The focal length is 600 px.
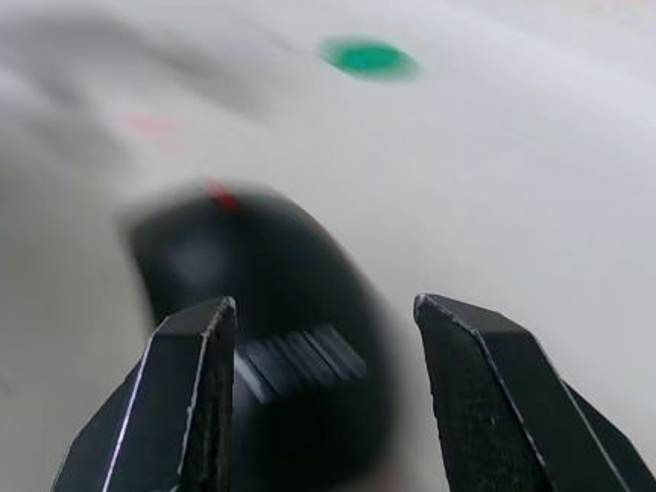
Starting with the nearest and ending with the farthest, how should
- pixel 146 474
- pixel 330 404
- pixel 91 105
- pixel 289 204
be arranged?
pixel 146 474 < pixel 330 404 < pixel 289 204 < pixel 91 105

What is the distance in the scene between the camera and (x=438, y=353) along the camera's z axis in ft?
0.304

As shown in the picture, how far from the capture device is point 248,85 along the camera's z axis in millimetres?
306

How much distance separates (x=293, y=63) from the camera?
335 millimetres

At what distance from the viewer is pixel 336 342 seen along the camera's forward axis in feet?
0.455

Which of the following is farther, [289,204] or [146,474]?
[289,204]

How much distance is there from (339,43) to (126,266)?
234 millimetres

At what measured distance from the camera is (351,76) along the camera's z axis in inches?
12.75

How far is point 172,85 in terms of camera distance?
30.0 cm

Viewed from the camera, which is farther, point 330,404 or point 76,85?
point 76,85

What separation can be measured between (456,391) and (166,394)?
0.041m

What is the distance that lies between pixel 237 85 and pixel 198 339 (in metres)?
0.252

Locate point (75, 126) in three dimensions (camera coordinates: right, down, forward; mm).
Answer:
(-113, -53, 258)

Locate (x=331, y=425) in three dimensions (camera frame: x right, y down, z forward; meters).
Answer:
(0.001, 0.039, 0.126)

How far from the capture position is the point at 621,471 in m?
0.063

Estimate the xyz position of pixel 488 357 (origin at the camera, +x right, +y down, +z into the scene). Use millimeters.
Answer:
(19, 14, 74)

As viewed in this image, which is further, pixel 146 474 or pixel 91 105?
pixel 91 105

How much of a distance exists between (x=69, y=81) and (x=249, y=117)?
0.336 ft

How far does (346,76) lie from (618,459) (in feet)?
0.931

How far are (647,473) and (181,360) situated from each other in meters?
0.052

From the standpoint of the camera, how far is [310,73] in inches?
12.77

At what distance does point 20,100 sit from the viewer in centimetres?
27.6

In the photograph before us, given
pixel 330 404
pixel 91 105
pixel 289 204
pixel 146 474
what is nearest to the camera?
pixel 146 474
